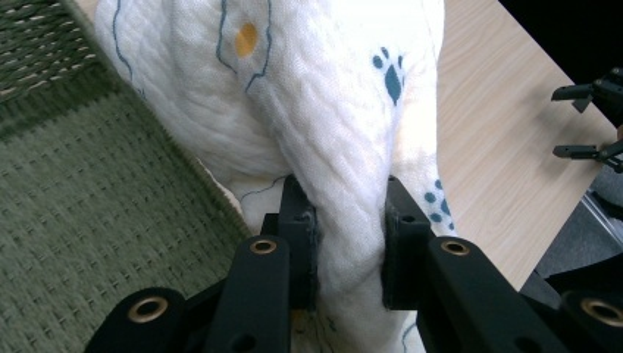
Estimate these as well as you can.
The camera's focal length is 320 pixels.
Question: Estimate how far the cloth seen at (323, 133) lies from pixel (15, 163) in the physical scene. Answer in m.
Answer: About 0.316 meters apart.

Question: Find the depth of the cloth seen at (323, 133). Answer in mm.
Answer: Roughly 76 millimeters from the viewpoint.

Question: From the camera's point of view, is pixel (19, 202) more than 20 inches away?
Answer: No.

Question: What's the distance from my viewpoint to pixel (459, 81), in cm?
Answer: I'd say 44.0 centimeters.

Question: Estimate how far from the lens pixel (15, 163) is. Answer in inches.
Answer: Looks like 10.5 inches.

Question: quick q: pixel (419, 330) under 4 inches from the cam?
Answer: Yes.

